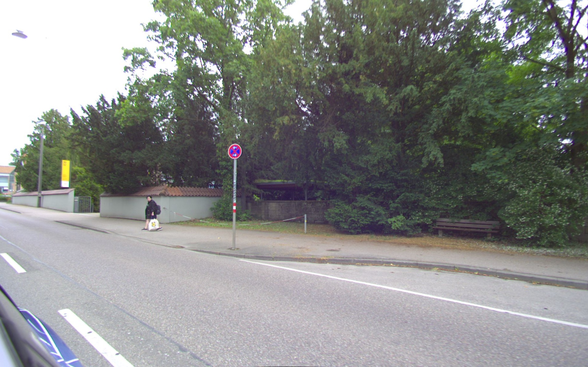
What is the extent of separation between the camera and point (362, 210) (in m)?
12.4

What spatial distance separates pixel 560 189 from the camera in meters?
8.51

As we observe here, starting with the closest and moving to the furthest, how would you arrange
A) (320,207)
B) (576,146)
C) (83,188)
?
(576,146), (320,207), (83,188)

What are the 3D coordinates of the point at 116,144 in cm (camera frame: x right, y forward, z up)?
(-986, 1741, 212)

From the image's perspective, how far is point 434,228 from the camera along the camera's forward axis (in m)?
13.1

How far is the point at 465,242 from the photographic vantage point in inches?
382

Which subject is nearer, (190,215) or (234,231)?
(234,231)

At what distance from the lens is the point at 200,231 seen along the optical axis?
42.5 ft

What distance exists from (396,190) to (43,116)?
2035 inches

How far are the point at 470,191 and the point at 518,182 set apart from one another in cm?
223

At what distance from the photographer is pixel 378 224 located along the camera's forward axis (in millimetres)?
11954

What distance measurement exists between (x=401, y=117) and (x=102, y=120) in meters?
17.6

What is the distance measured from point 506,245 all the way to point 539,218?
1.13 meters

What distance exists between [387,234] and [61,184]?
3592 cm

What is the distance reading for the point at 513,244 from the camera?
367 inches

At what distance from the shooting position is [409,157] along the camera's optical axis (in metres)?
12.9

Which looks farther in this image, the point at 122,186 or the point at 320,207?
the point at 122,186

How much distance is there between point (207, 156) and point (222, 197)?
11.5 ft

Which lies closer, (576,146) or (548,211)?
(548,211)

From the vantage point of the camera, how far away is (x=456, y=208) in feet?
37.0

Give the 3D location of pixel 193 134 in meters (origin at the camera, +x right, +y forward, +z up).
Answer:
(-6.31, 20.10, 3.11)

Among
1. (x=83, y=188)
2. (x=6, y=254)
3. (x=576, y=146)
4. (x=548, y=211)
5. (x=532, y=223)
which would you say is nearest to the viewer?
(x=6, y=254)

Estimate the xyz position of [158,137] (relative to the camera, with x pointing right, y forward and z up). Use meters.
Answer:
(-8.01, 18.71, 2.69)
